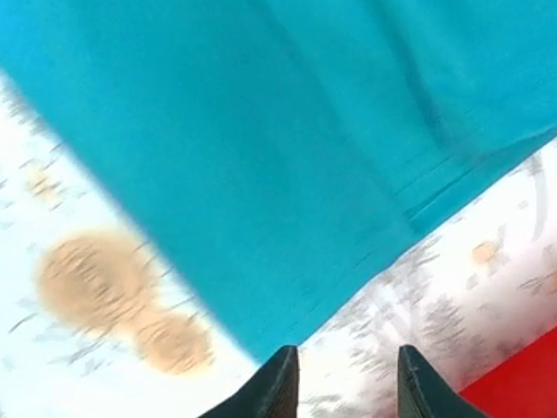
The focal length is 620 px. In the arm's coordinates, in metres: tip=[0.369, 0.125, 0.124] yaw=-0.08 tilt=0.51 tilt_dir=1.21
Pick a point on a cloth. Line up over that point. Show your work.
Cloth: pixel (294, 74)
Spot straight below the gripper: (309, 224)
Error right in the image: about -0.004 m
Error up in the image: about 0.058 m
Image right, in the arm's axes = (cos(yaw), sin(yaw)) = (cos(-0.08), sin(-0.08)) = (0.997, -0.080)
Image up, in the arm's axes = (-sin(yaw), cos(yaw)) = (0.080, 0.997)
Move = error right * image right + error up * image up = -0.004 * (0.997, -0.080) + 0.058 * (0.080, 0.997) = (0.001, 0.058) m
Target = tip + move = (0.369, 0.125) + (0.001, 0.058) = (0.370, 0.183) m
Length of the move = sqrt(0.001^2 + 0.058^2) = 0.058 m
Lined up already (within 0.02 m)? 0.058 >= 0.02, so no
